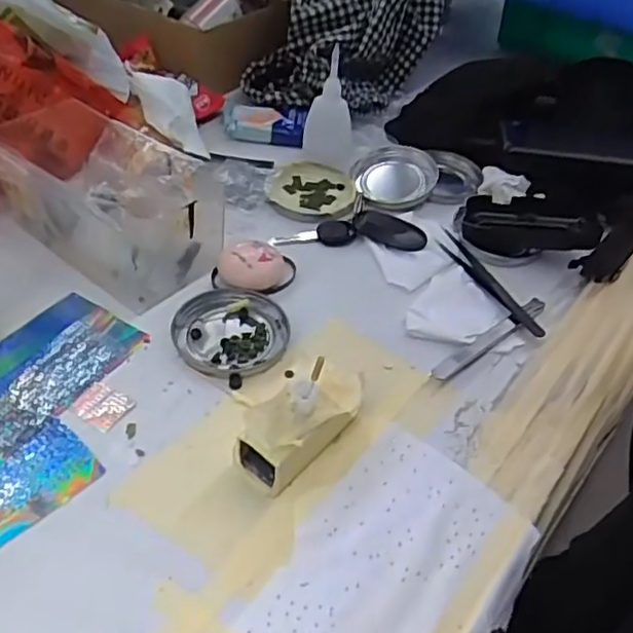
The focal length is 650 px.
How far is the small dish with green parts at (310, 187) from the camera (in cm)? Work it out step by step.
Endpoints: (265, 191), (355, 192)
Real span ≈ 8.1 cm
Span in the image = √((355 − 265)² + (192 − 191)²) = 90 px
Distance = focal length × real span ÷ span in the image = 650 × 8.1 ÷ 90 = 58.5 cm
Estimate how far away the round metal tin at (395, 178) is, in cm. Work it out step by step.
Endpoints: (350, 174), (438, 174)
Real span ≈ 8.1 cm
Span in the image = 438 − 350 = 88 px
Distance = focal length × real span ÷ span in the image = 650 × 8.1 ÷ 88 = 59.8 cm
